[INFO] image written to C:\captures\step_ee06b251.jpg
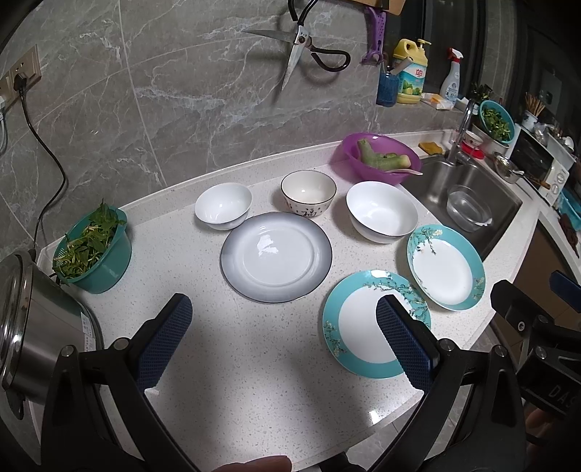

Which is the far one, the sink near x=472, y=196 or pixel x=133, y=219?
I think the sink near x=472, y=196.

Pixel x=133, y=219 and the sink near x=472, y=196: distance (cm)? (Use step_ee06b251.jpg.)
My estimate is 128.5 cm.

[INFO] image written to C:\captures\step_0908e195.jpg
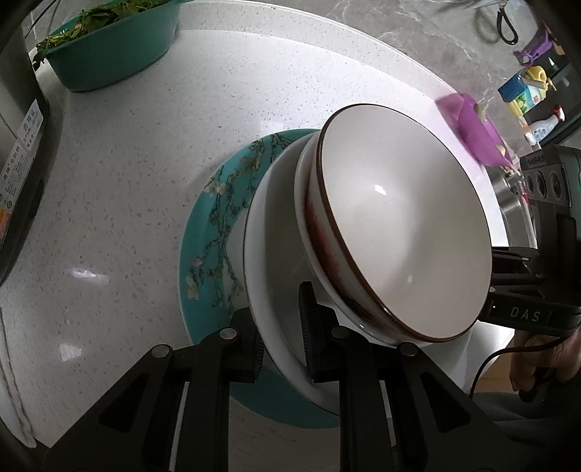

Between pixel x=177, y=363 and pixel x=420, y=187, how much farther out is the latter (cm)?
The gap is 7.7 cm.

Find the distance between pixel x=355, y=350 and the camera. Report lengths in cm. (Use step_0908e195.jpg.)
6.1 cm or so.

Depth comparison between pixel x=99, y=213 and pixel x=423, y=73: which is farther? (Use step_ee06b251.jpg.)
I think pixel x=423, y=73.

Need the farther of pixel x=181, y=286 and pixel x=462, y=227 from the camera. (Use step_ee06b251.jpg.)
That's pixel x=462, y=227.

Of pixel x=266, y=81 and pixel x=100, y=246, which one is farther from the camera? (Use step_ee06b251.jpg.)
That's pixel x=266, y=81.

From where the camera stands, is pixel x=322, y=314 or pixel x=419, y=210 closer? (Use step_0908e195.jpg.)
It's pixel x=322, y=314.

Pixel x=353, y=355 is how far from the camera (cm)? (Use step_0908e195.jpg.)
About 6.0 cm from the camera.

